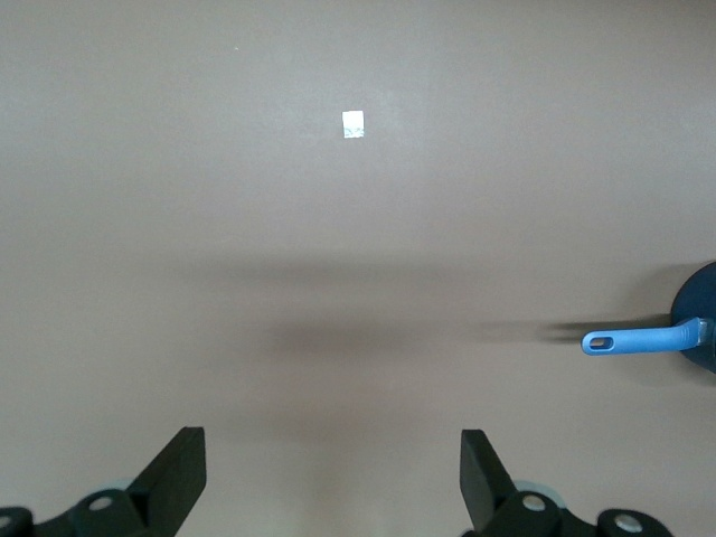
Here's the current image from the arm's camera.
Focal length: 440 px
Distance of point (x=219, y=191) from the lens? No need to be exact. 53 centimetres
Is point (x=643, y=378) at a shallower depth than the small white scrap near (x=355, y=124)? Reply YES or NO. NO
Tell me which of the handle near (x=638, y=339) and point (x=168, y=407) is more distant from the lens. point (x=168, y=407)
